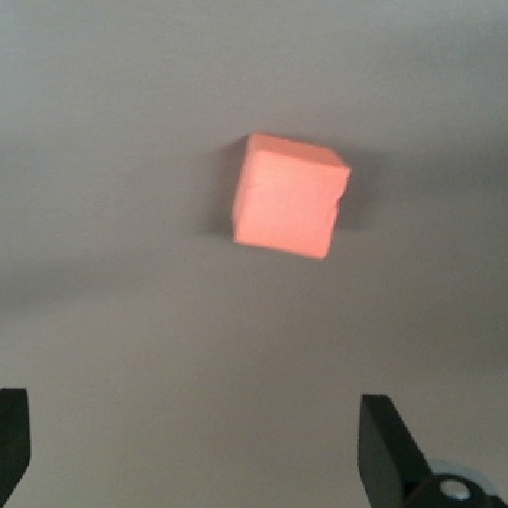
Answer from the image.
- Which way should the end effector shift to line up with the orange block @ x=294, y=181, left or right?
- right
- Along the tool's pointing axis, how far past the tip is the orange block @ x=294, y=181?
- 19.1 cm
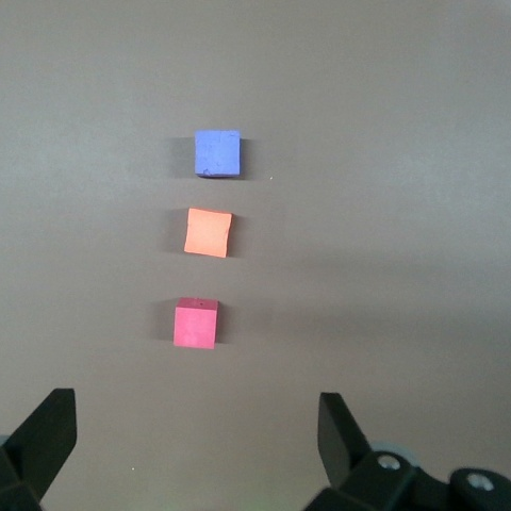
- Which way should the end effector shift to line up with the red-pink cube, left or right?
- left
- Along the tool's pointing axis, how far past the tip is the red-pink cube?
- 43.3 cm
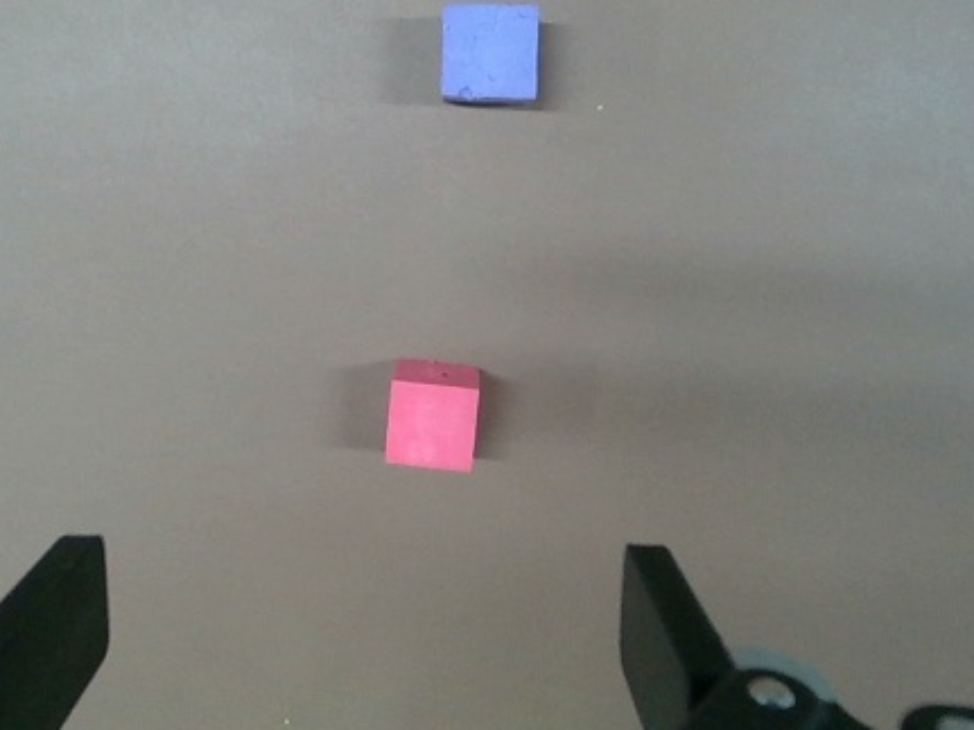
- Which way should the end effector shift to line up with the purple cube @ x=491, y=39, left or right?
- right
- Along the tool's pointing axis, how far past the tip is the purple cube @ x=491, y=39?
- 40.9 cm
